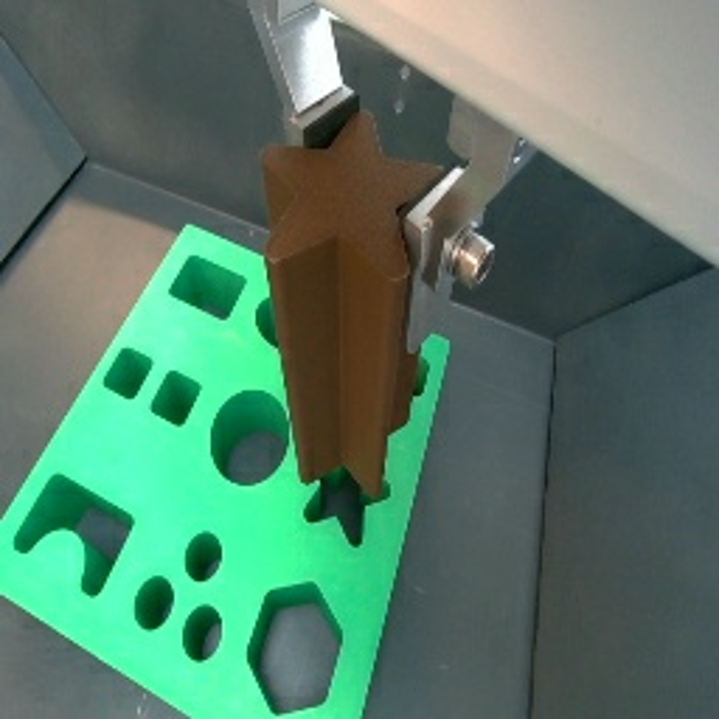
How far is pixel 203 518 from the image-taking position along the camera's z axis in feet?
0.884

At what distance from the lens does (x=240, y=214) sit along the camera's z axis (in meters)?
0.442

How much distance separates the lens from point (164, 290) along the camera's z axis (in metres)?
0.338

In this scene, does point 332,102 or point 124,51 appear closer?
point 332,102

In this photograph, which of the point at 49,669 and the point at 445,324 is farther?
the point at 445,324

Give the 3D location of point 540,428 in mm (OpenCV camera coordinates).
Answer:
(158, 43, 365)

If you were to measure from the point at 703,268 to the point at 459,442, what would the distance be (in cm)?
20.4

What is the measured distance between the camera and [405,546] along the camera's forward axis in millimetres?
319

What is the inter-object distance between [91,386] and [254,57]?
23.1 centimetres

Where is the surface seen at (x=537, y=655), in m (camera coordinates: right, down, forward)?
(0.123, 0.147, 0.288)

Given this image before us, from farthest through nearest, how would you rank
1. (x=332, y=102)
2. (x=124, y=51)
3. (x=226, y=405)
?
(x=124, y=51) → (x=226, y=405) → (x=332, y=102)

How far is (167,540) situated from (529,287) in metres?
0.320

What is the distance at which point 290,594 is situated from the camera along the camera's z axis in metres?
0.269

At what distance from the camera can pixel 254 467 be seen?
0.331 meters

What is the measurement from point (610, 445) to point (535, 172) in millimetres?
161

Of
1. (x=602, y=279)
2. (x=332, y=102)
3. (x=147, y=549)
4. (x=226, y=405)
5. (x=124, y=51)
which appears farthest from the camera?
(x=124, y=51)

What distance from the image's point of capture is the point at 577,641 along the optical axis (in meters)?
0.275

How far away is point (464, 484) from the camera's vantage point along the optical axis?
34.1 centimetres

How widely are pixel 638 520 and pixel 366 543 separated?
177mm

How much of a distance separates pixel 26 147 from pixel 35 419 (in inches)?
8.54

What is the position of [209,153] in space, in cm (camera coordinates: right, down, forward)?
(-13.6, -14.8, 41.6)

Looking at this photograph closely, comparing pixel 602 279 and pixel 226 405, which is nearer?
pixel 226 405

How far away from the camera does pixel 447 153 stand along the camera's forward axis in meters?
0.351
